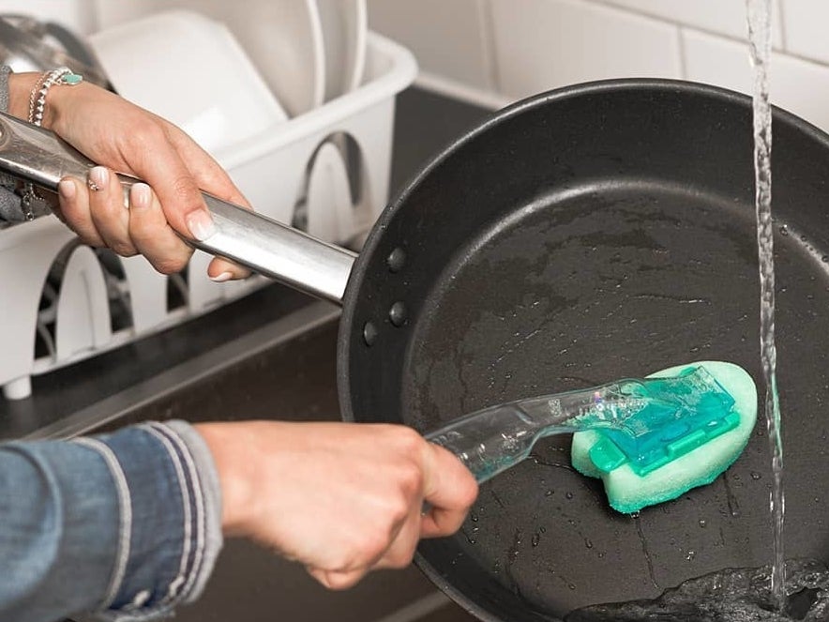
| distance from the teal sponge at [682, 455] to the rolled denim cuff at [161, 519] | 0.3 meters |
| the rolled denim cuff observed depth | 1.1 meters |
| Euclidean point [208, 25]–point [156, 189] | 0.3 meters |
